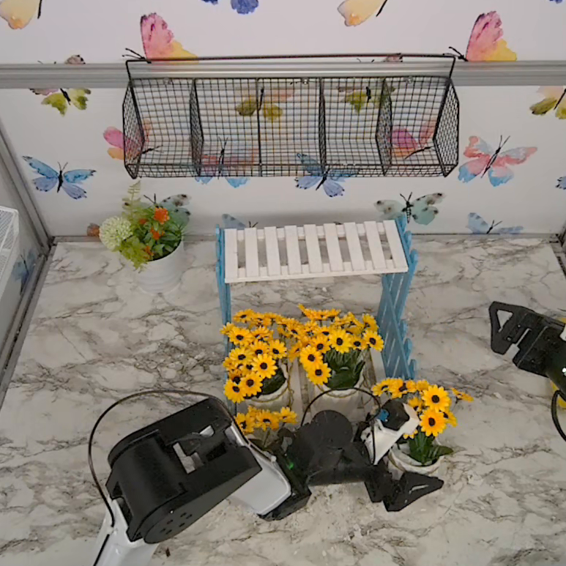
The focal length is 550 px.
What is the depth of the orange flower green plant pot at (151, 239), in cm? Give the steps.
Real size: about 11.4 cm
Edge pixels: (129, 261), (173, 217)
Apparent size = sqrt((173 - 129)^2 + (261 - 217)^2) = 62 px
Depth = focal length * real size / apparent size = 550 * 11.4 / 62 = 101.1 cm
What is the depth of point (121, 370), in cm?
102.6
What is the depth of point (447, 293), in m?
1.15
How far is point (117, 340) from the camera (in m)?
1.06
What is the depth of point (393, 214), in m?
1.23
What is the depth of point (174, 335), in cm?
106.8
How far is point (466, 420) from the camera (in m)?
0.96
